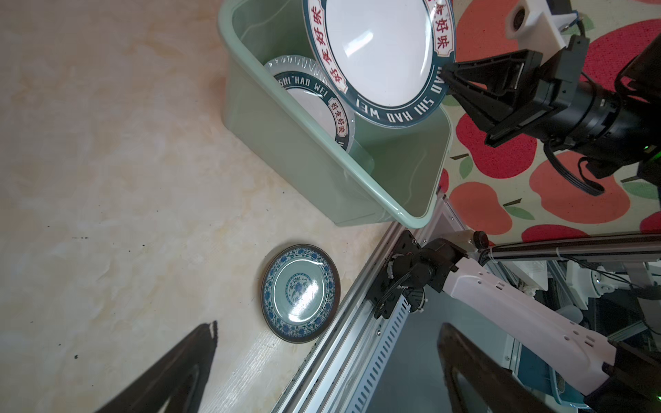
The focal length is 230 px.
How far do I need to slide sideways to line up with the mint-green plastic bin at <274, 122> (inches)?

left: 2.8

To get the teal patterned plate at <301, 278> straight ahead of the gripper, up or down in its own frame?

down

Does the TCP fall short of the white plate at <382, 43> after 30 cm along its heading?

Nope.

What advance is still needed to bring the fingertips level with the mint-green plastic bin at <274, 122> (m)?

0.265

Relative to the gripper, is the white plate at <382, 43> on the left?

Nope.

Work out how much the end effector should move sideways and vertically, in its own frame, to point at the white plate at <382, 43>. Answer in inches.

right: 2.1 and up: 4.5

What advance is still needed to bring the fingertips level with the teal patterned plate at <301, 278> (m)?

0.253

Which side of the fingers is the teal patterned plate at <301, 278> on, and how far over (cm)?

left: 4.4

